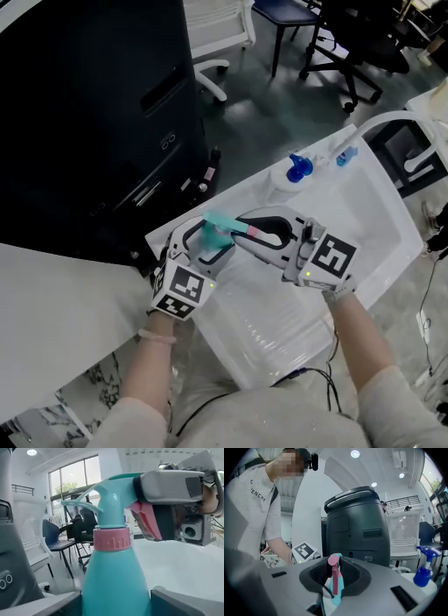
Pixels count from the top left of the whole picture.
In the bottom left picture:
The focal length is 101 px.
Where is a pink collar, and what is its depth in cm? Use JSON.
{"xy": [112, 540], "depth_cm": 9.1}
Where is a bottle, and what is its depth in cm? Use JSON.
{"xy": [113, 582], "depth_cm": 8.6}
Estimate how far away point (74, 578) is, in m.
1.24
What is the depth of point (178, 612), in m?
0.06
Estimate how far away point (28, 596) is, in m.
0.22
